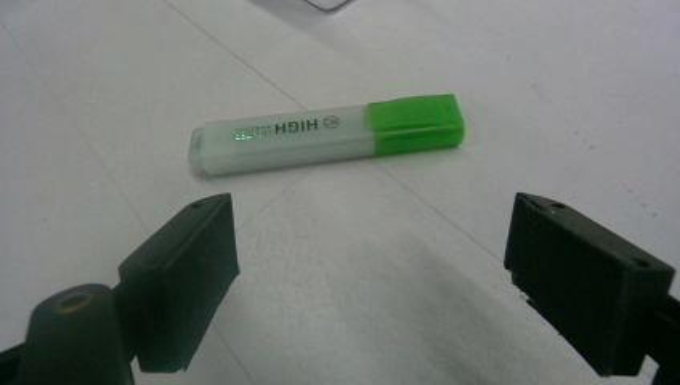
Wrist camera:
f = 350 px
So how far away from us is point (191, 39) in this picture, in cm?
Maybe 21.5 centimeters.
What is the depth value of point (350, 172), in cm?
Roughly 15.7 centimeters.
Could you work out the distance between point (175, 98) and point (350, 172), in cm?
Just about 10.8 centimeters.
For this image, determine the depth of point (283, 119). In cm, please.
That's 15.7 centimeters.
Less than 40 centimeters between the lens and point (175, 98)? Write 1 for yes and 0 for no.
1
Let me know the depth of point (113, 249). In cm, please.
It's roughly 14.7 centimeters from the lens.
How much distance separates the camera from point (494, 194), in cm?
Its depth is about 14.6 centimeters.
